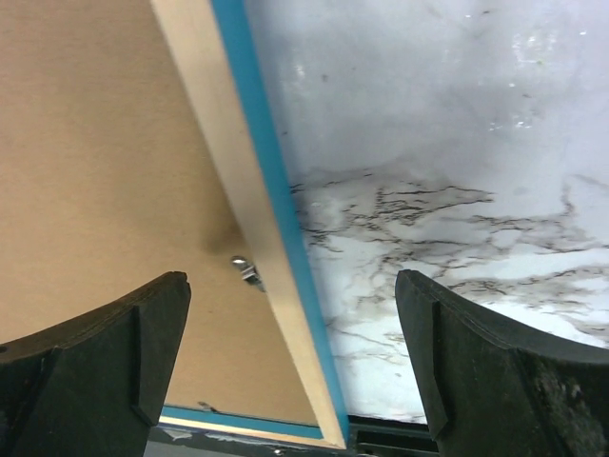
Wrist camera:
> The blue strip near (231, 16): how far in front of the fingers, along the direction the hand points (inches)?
0.9 in
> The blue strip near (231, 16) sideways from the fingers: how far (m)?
left 0.013 m
